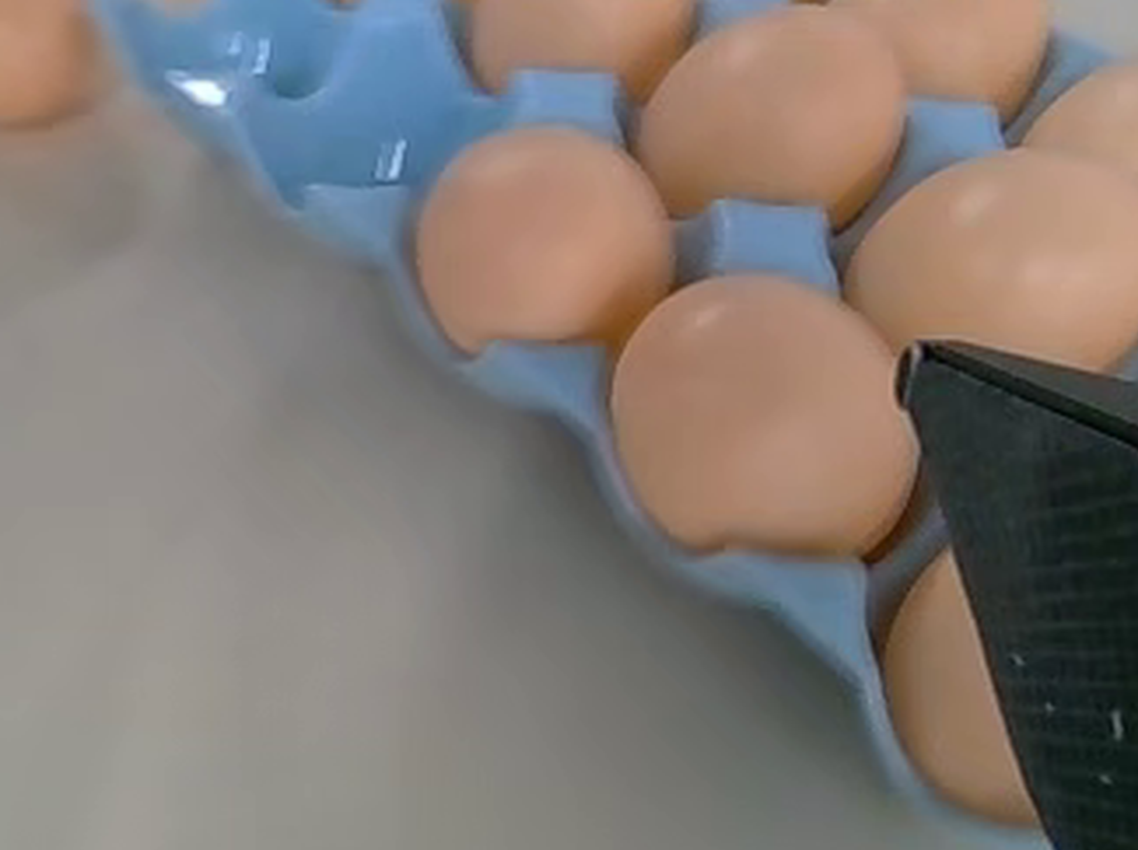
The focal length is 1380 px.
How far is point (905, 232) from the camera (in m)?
0.23
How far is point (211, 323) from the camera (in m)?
0.27
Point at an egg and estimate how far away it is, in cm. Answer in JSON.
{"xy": [765, 438], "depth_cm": 19.9}
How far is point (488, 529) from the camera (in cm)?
22.9
